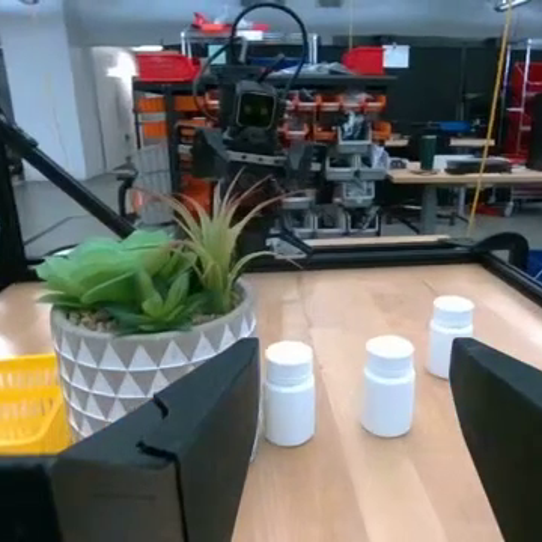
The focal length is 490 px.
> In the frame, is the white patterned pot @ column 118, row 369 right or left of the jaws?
left
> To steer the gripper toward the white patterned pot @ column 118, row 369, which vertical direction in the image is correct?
down
